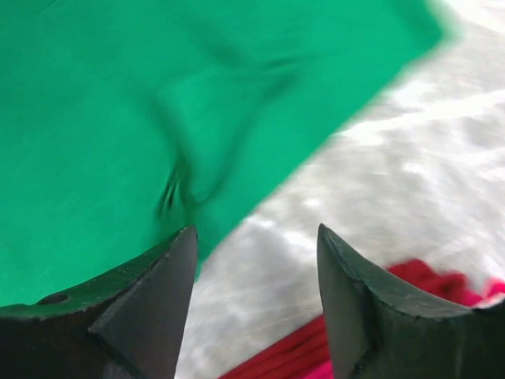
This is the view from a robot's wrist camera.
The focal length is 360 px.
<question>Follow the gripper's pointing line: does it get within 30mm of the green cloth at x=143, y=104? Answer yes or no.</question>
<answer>No.</answer>
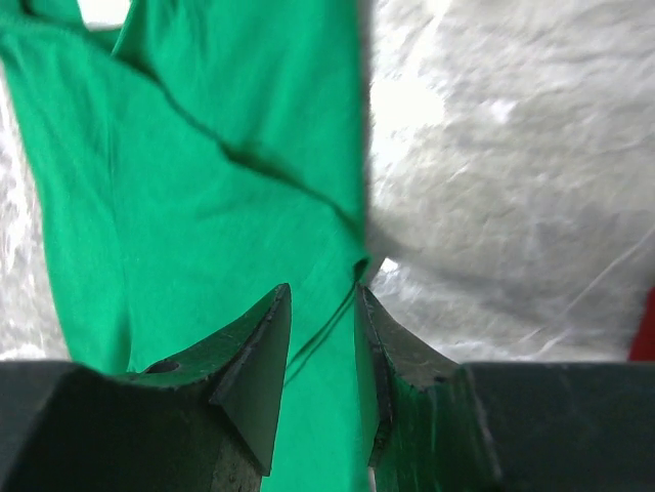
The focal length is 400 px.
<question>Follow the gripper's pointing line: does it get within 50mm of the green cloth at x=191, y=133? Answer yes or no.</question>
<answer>No.</answer>
